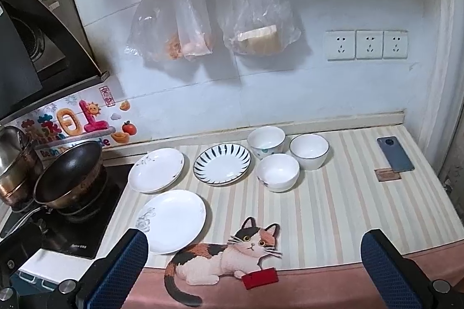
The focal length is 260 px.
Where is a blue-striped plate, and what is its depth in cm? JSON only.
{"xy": [220, 164], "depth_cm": 80.5}
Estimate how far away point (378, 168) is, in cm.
67.7
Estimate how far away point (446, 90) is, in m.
0.565
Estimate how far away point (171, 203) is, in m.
0.707
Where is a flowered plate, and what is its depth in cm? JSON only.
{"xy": [155, 170], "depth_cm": 83.2}
